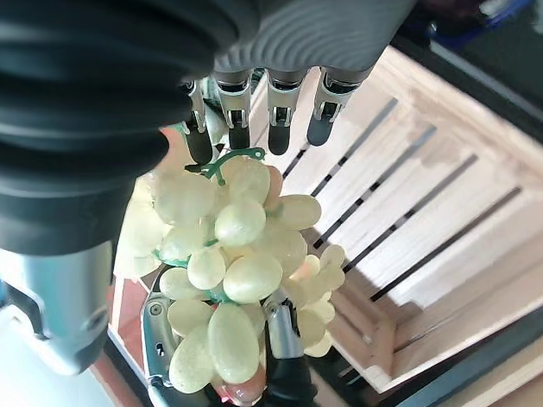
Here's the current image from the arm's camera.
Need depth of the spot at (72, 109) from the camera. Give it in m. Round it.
0.04 m

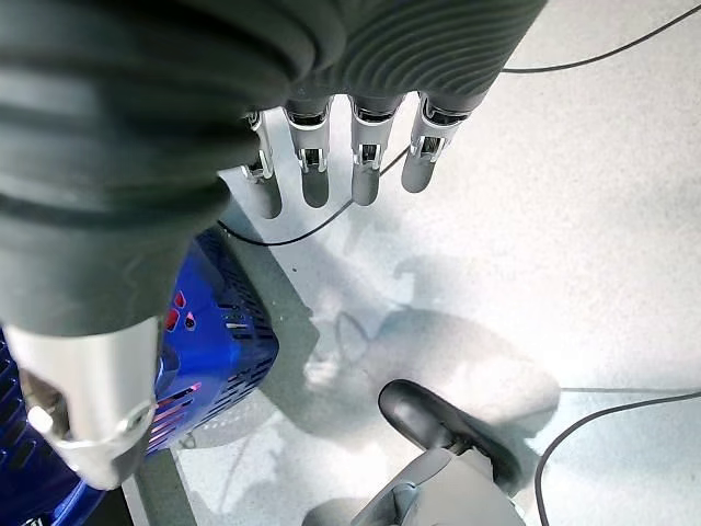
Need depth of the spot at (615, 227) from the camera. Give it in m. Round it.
0.50 m

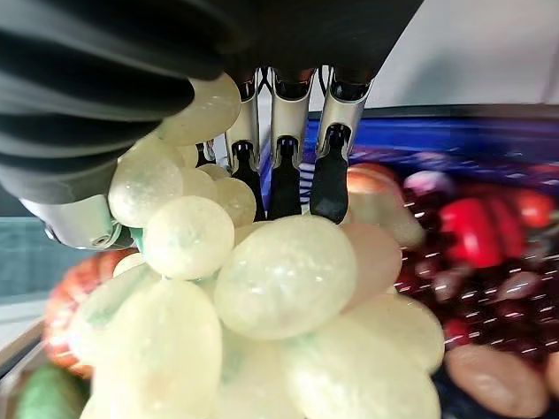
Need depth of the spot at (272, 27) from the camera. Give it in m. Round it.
0.07 m

